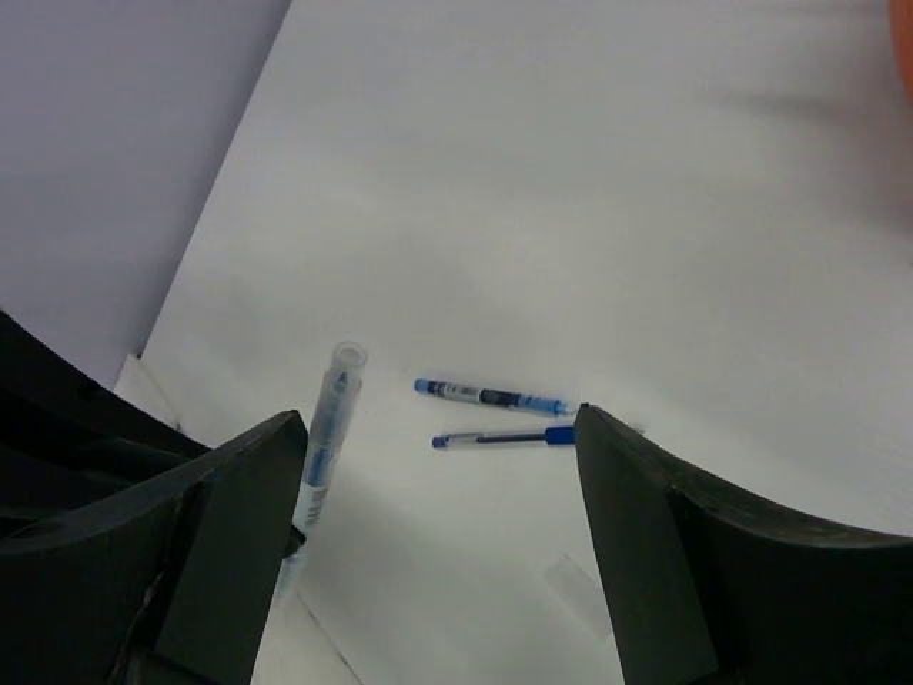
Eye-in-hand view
The left/right gap between the gripper fingers and the blue pen seen at <461, 393> measures 0.7 centimeters right.
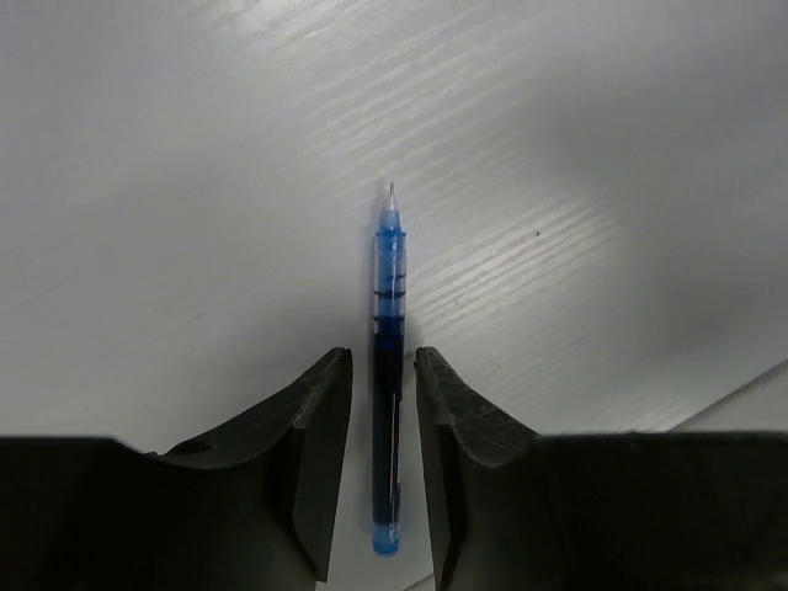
The left/right gap between the gripper fingers and the thin blue pen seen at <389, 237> measures 0.4 centimeters right.
